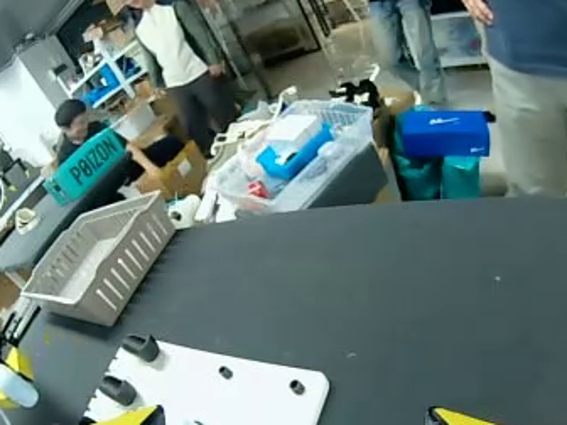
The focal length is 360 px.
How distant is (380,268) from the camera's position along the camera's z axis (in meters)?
0.353

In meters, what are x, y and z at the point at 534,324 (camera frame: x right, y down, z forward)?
(0.207, 0.082, 0.229)

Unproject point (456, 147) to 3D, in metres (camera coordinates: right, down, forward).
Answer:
(0.611, -0.256, 1.163)

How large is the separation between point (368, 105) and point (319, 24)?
3960 millimetres

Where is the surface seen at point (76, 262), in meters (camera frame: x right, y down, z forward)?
(-0.490, 0.097, 0.738)

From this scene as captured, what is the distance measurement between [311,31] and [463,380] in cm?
515.8

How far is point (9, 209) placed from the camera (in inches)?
116.38

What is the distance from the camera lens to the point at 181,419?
0.292 m

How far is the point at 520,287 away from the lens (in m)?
0.262

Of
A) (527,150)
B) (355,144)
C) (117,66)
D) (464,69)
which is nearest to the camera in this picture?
(527,150)

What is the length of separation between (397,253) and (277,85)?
154.65 inches

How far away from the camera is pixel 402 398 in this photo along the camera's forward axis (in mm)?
235

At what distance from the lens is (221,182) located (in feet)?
3.650

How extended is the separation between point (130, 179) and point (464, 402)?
1.679 metres

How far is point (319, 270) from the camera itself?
0.389m

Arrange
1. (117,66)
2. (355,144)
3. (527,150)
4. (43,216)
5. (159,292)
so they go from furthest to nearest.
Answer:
(117,66) → (43,216) → (355,144) → (527,150) → (159,292)

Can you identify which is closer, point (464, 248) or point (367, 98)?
point (464, 248)

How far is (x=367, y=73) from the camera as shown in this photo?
3.149 metres

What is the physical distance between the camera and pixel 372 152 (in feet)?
2.757

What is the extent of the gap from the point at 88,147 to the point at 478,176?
159.0 cm

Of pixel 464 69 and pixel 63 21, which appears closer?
pixel 464 69

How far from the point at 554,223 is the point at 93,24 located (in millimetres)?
4830

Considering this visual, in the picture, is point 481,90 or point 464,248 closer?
point 464,248
